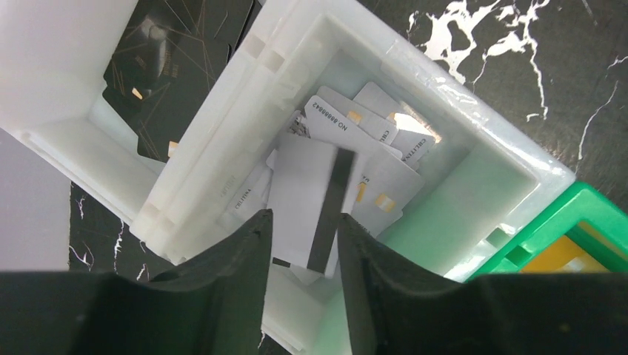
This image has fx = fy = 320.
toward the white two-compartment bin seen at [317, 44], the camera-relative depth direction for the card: closer
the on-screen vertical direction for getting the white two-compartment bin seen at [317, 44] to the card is down
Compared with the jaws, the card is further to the right in the image.
